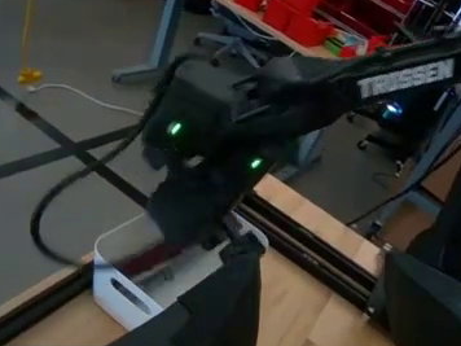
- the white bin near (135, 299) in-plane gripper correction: Left: 177 millimeters, then down: 195 millimeters.
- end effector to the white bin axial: 284 millimeters.
